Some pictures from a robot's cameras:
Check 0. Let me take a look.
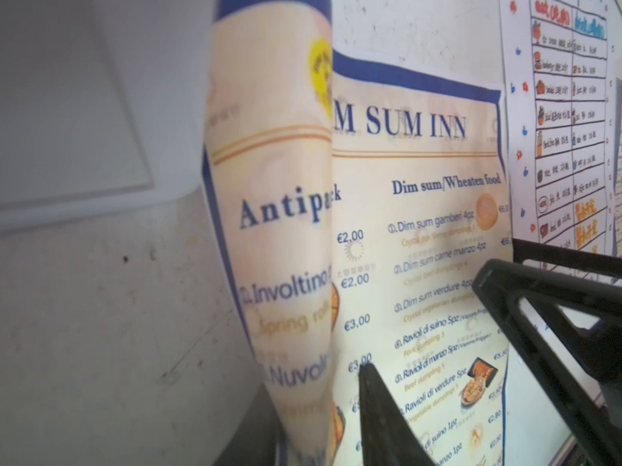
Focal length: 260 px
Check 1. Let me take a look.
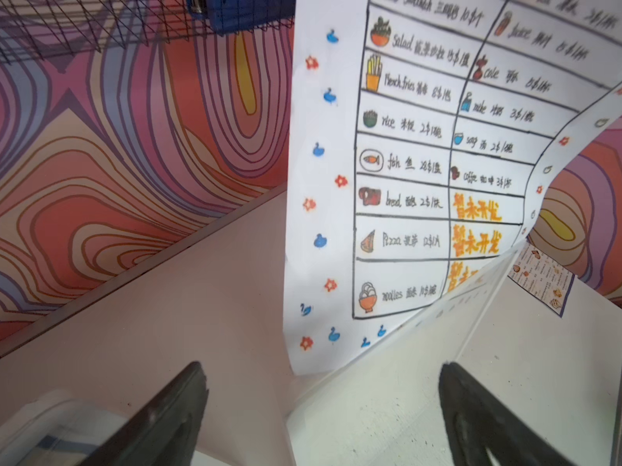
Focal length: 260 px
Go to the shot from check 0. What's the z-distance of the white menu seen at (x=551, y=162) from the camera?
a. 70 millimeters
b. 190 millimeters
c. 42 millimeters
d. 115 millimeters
b
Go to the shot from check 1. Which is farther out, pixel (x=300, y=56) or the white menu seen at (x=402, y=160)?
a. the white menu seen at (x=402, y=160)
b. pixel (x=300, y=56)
a
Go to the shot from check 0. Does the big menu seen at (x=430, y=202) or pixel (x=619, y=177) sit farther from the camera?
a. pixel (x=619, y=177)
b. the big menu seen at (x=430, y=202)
a
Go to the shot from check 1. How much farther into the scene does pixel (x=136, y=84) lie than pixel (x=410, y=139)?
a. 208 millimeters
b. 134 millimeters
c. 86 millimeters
a
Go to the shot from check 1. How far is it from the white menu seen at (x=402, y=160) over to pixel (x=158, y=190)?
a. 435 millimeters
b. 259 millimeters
a
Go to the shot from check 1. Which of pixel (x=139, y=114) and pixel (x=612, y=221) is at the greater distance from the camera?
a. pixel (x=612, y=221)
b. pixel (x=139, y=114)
a
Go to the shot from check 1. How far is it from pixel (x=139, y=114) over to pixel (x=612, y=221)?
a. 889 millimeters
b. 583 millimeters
a
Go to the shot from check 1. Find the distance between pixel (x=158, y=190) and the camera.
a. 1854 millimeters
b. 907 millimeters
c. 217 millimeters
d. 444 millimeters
d
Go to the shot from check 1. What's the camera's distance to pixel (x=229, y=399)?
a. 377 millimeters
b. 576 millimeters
a
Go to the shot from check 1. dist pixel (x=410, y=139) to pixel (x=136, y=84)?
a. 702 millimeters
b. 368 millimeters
b
